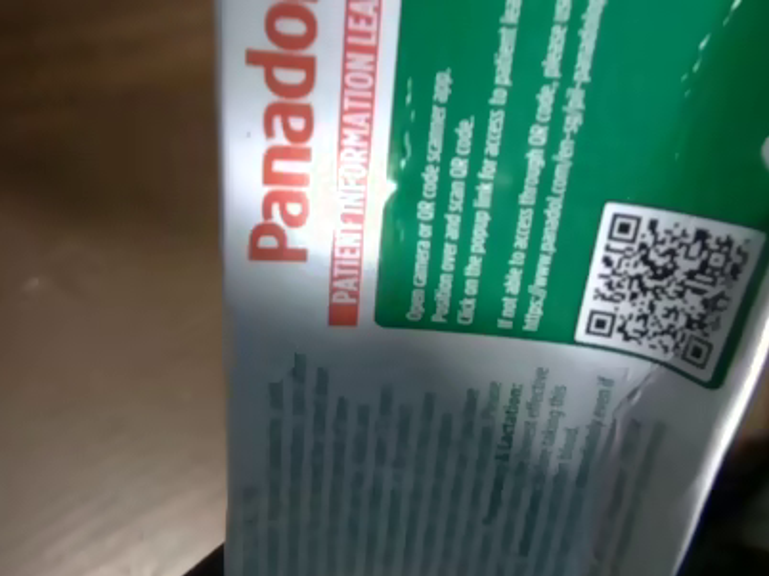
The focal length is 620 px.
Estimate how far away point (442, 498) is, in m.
0.06
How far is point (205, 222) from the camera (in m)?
0.28
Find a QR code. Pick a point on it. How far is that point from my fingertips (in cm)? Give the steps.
Where the fingertips would meet: pixel (404, 564), depth ≈ 9.5 cm
QR code: pixel (670, 288), depth ≈ 5.4 cm
Forward = object depth - fingertip depth = 5.4 - 9.5 = -4.1 cm
Right of the fingertips ≈ 2.4 cm
Down from the fingertips ≈ -3.9 cm
Distance = sqrt(forward^2 + right^2 + down^2) = sqrt((-4.1)^2 + 2.4^2 + (-3.9)^2) = 6.1 cm
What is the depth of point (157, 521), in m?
0.28
